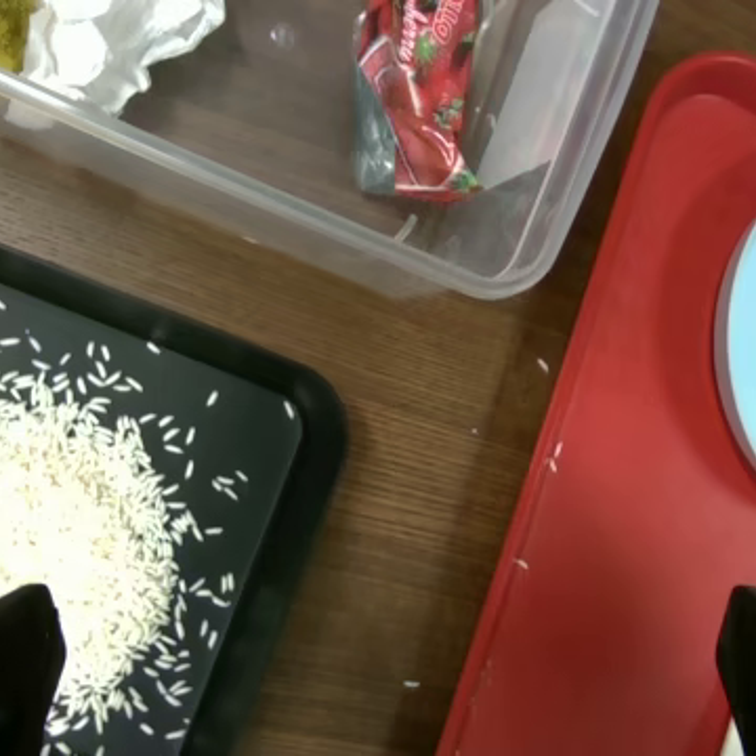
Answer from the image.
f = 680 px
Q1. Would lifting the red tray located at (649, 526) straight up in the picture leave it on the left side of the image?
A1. no

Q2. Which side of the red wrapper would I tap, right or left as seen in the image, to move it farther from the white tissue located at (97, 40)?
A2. left

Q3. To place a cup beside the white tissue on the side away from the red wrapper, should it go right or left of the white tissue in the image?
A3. left

